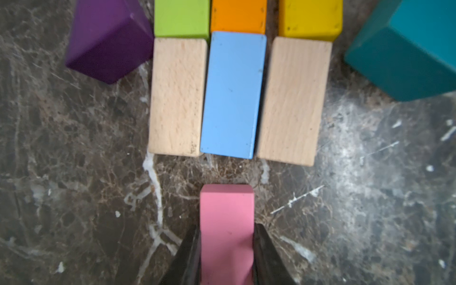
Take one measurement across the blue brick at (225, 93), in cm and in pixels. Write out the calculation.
Physical span ≈ 2.9 cm
Edge pixels: (205, 91), (260, 97)
Apparent span = sqrt((260 - 205)^2 + (97 - 91)^2) = 55 px
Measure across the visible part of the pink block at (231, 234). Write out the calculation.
Physical span ≈ 2.7 cm
Edge pixels: (201, 234), (253, 234)
Apparent span = 253 - 201 = 52 px
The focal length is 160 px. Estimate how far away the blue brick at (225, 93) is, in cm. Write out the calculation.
Depth = focal length * physical span / apparent span = 160 * 2.9 / 55 = 8.4 cm
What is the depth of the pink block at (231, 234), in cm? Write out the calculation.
Depth = focal length * physical span / apparent span = 160 * 2.7 / 52 = 8.3 cm
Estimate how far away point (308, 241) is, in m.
0.096
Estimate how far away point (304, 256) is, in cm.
9.7
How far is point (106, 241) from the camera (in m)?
0.107
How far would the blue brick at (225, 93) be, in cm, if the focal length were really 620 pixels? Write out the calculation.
Depth = focal length * physical span / apparent span = 620 * 2.9 / 55 = 32.7 cm
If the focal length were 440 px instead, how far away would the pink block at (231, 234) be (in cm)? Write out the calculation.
Depth = focal length * physical span / apparent span = 440 * 2.7 / 52 = 22.8 cm
